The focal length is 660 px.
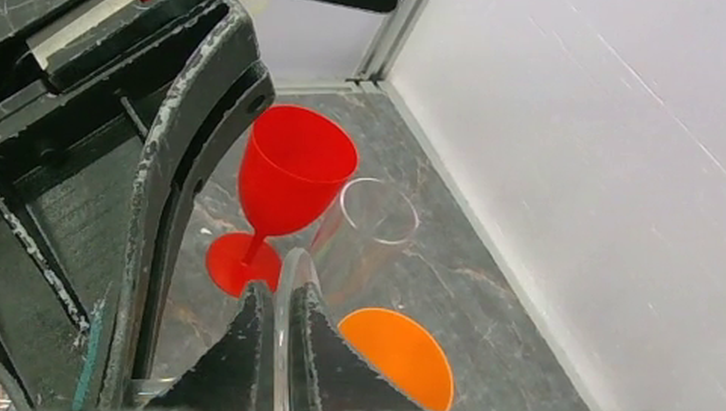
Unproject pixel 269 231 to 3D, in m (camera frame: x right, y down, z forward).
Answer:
(-0.078, 0.022, 0.533)

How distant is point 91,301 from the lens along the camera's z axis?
0.15 m

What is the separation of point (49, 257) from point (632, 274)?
1.995 ft

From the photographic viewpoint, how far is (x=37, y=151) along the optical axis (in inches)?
6.13

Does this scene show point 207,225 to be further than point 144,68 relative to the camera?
Yes

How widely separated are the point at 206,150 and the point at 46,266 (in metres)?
0.05

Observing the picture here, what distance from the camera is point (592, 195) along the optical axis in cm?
68.7

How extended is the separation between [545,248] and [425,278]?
0.465 feet

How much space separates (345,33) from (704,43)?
428mm

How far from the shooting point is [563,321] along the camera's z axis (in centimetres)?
71.9

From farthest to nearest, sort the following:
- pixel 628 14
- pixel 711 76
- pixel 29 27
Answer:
1. pixel 628 14
2. pixel 711 76
3. pixel 29 27

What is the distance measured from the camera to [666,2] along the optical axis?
0.61 m

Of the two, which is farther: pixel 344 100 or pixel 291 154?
pixel 344 100

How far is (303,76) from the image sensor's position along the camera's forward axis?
894 millimetres

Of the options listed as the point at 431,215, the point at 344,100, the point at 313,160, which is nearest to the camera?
the point at 313,160

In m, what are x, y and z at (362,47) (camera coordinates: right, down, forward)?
(-0.004, -0.215, 0.899)

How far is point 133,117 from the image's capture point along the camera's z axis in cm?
15.9

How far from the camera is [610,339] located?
68.2 centimetres

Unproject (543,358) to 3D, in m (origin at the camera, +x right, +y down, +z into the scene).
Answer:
(0.183, 0.158, 0.690)

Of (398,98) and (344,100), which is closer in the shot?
(344,100)

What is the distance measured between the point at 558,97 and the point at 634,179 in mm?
118

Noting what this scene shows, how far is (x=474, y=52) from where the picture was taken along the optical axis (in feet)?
2.61

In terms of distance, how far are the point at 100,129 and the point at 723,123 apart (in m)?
0.56
